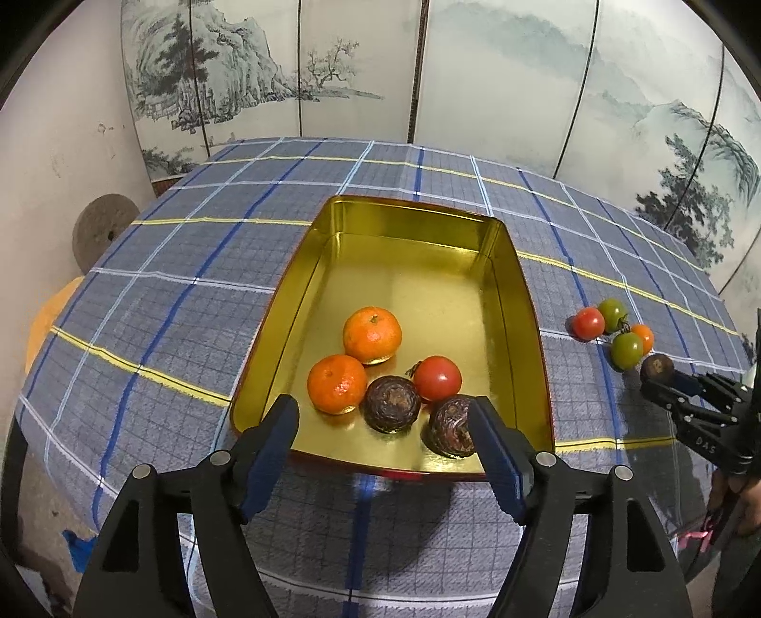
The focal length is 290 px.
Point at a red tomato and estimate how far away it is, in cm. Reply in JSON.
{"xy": [437, 378], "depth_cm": 17.8}
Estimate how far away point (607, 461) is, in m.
0.161
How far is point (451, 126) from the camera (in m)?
0.725
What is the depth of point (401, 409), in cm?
16.8
